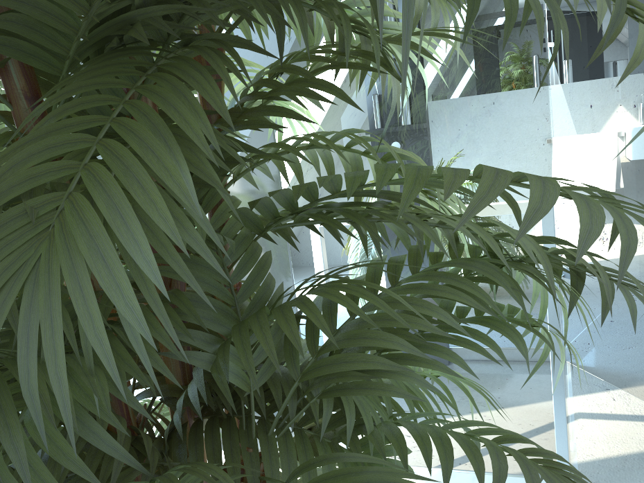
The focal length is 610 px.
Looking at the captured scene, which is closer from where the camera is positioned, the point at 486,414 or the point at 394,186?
the point at 394,186

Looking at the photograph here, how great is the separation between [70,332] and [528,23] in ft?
4.72

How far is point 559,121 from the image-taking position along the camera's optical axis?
2427 mm

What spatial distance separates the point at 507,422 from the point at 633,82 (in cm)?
118

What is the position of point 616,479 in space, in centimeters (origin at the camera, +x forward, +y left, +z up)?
(179, -85, -69)

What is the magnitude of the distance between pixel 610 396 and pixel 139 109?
2333mm

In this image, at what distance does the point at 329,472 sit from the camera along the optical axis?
0.48 m

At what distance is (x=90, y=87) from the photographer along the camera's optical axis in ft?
1.32

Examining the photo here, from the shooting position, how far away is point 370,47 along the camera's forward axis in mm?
593

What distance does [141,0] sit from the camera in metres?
0.46

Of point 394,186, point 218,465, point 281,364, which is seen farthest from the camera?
point 394,186

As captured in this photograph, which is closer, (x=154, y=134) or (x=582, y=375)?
(x=154, y=134)

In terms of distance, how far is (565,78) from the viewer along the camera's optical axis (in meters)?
2.35

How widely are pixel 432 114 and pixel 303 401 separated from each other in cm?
119

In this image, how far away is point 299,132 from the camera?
178 centimetres

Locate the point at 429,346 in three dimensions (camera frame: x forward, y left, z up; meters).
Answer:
(0.58, -0.10, -0.10)

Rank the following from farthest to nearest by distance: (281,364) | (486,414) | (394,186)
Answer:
(486,414)
(394,186)
(281,364)

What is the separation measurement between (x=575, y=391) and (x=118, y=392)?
7.49 ft

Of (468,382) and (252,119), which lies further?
(468,382)

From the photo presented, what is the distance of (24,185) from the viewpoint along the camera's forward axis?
331mm

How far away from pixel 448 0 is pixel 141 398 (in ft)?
1.65

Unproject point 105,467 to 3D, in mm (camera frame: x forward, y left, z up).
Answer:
(526, 184, -192)

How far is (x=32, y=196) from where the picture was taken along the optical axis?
34 centimetres
